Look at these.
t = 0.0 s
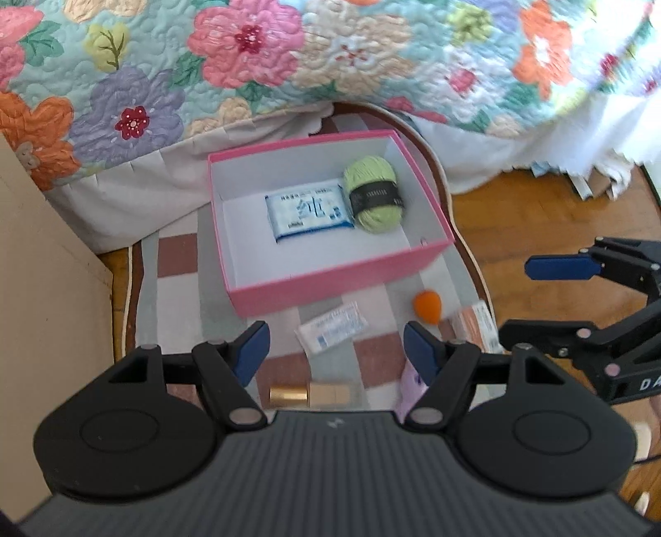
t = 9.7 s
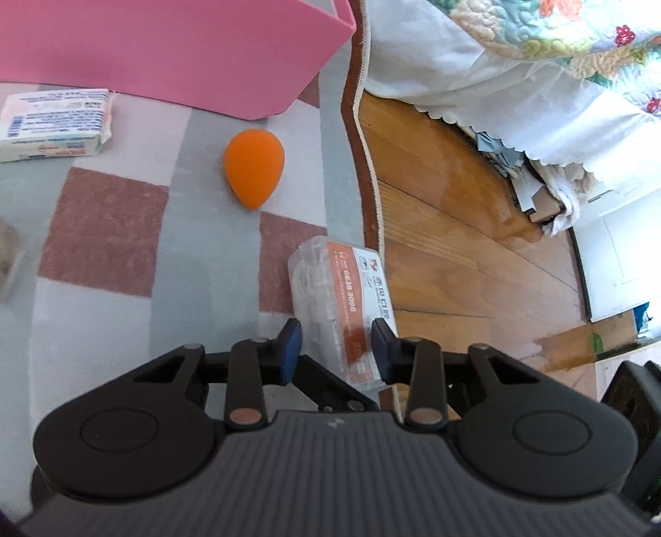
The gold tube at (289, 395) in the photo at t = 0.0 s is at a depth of thirteen inches.
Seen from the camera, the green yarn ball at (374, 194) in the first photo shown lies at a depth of seventeen inches.
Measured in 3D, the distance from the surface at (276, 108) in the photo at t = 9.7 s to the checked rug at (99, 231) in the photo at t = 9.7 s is six inches.
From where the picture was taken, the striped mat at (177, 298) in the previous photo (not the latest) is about fifteen inches away.
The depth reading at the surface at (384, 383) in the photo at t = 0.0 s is fifteen inches.
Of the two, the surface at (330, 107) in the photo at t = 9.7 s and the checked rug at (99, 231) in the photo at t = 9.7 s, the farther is the surface at (330, 107) in the photo at t = 9.7 s.
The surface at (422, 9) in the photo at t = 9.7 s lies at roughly ten inches from the camera.
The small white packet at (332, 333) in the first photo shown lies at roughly fifteen inches from the camera.
